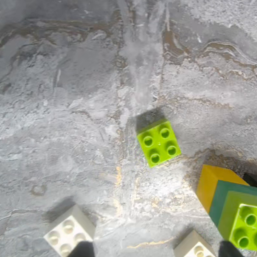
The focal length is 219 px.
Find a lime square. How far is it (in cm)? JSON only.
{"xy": [159, 143], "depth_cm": 19.3}
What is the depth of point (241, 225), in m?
0.15
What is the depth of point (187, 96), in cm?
20.8
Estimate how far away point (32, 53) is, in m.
0.19
